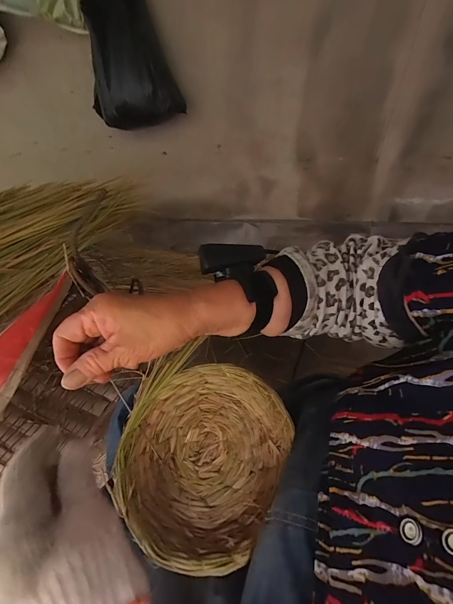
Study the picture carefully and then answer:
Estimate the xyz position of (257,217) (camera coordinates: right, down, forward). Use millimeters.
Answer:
(120, -322, 1083)

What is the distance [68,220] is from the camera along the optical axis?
60.1 centimetres

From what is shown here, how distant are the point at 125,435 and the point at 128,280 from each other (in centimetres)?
98.8

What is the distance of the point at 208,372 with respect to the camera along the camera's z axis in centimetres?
32.5

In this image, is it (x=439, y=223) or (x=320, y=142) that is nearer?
(x=320, y=142)

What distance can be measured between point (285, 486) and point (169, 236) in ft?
3.625

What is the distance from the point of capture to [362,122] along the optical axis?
82.2cm

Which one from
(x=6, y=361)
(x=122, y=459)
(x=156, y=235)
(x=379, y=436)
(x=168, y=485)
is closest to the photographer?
(x=379, y=436)

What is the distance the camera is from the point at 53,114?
0.937m

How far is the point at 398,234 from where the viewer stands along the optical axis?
100.0cm

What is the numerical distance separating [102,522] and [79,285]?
1.381ft

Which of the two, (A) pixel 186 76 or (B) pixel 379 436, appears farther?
(A) pixel 186 76

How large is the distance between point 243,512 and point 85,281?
441mm

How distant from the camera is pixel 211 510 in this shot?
0.297 metres

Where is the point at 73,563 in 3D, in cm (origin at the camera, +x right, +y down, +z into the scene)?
(-8.8, 15.0, 16.2)

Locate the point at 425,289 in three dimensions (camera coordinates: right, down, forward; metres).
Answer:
(0.163, -0.010, 0.231)

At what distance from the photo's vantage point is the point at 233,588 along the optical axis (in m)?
0.256

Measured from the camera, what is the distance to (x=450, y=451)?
0.176 metres

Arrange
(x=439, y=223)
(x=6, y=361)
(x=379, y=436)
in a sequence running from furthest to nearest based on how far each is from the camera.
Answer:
1. (x=439, y=223)
2. (x=6, y=361)
3. (x=379, y=436)

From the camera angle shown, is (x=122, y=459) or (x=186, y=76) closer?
(x=122, y=459)

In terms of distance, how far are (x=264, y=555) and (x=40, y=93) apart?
1259 mm

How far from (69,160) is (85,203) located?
584 mm

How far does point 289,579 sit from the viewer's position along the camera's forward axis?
0.715ft
